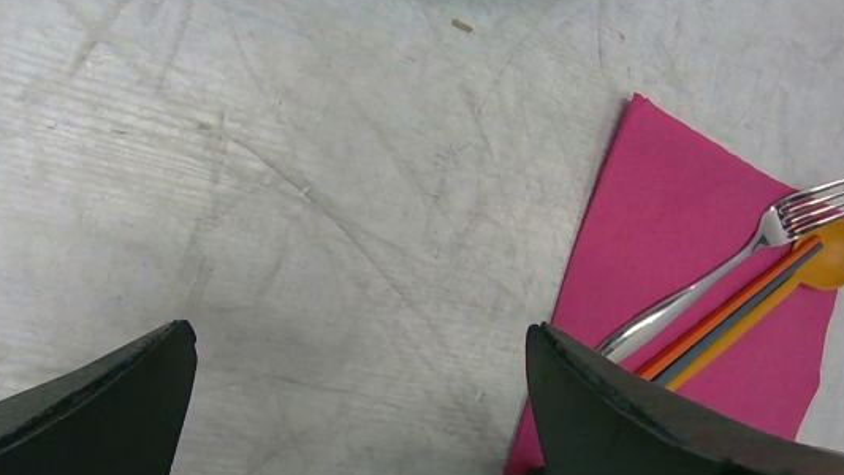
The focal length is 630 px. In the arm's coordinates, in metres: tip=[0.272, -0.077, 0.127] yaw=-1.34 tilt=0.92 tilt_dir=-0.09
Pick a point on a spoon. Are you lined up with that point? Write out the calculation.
Spoon: pixel (838, 260)
Spot straight below the gripper: (265, 296)
Error right in the image ≈ 0.336 m
Error up in the image ≈ 0.017 m
Image right, in the arm's axes = (cos(yaw), sin(yaw)) = (cos(-1.34), sin(-1.34)) = (0.229, -0.973)
Image up, in the arm's axes = (-sin(yaw), cos(yaw)) = (0.973, 0.229)
Move = error right · image right + error up · image up = 0.336 · (0.229, -0.973) + 0.017 · (0.973, 0.229) = (0.093, -0.323) m
Target = tip + move = (0.272, -0.077) + (0.093, -0.323) = (0.365, -0.400) m
Distance to move = √(0.093² + (-0.323)²) = 0.336 m
Lined up (within 0.02 m)? 0.336 ≥ 0.02, so no
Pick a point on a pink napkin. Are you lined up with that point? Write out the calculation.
Pink napkin: pixel (676, 205)
Spot straight below the gripper: (265, 296)
Error right in the image ≈ 0.218 m
Error up in the image ≈ 0.045 m
Image right, in the arm's axes = (cos(yaw), sin(yaw)) = (cos(-1.34), sin(-1.34)) = (0.229, -0.973)
Image up, in the arm's axes = (-sin(yaw), cos(yaw)) = (0.973, 0.229)
Move = error right · image right + error up · image up = 0.218 · (0.229, -0.973) + 0.045 · (0.973, 0.229) = (0.094, -0.202) m
Target = tip + move = (0.272, -0.077) + (0.094, -0.202) = (0.366, -0.279) m
Distance to move = √(0.094² + (-0.202)²) = 0.223 m
Lined up (within 0.02 m)? 0.223 ≥ 0.02, so no
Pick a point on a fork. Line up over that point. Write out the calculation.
Fork: pixel (800, 212)
Spot straight below the gripper: (265, 296)
Error right in the image ≈ 0.307 m
Error up in the image ≈ 0.044 m
Image right, in the arm's axes = (cos(yaw), sin(yaw)) = (cos(-1.34), sin(-1.34)) = (0.229, -0.973)
Image up, in the arm's axes = (-sin(yaw), cos(yaw)) = (0.973, 0.229)
Move = error right · image right + error up · image up = 0.307 · (0.229, -0.973) + 0.044 · (0.973, 0.229) = (0.113, -0.289) m
Target = tip + move = (0.272, -0.077) + (0.113, -0.289) = (0.385, -0.366) m
Distance to move = √(0.113² + (-0.289)²) = 0.310 m
Already lined up (within 0.02 m)? 0.310 ≥ 0.02, so no
